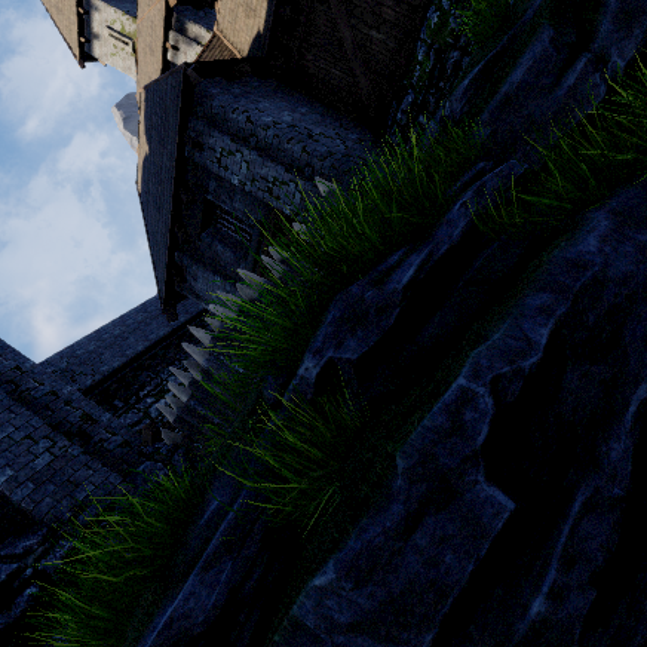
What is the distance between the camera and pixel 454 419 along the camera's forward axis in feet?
7.79

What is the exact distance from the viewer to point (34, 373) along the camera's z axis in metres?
14.7

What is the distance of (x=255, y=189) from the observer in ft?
37.2

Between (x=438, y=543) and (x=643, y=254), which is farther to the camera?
(x=643, y=254)

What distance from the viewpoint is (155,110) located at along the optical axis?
42.1 feet

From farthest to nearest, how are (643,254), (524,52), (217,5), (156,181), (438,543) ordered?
(217,5), (156,181), (524,52), (643,254), (438,543)

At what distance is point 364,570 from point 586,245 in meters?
2.48

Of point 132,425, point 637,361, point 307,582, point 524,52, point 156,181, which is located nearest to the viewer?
point 307,582

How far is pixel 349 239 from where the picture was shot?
12.0 feet

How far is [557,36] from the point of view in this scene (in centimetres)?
449

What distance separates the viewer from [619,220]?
11.0 feet

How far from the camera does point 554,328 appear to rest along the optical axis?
2.70m

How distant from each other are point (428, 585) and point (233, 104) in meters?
11.0

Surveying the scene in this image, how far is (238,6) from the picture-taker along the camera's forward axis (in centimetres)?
1359

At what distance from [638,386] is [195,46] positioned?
1868cm

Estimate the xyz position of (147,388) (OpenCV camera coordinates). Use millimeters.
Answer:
(-8355, 3133, 23419)

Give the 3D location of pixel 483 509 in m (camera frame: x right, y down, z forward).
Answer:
(0.78, 0.91, 2.25)

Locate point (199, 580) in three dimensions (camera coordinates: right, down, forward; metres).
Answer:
(-0.81, 1.72, 3.20)

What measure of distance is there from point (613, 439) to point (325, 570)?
178 centimetres

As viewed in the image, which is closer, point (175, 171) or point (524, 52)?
point (524, 52)

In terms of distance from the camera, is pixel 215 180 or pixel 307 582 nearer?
pixel 307 582

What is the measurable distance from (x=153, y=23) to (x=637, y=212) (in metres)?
19.7

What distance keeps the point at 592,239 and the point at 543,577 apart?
216 cm
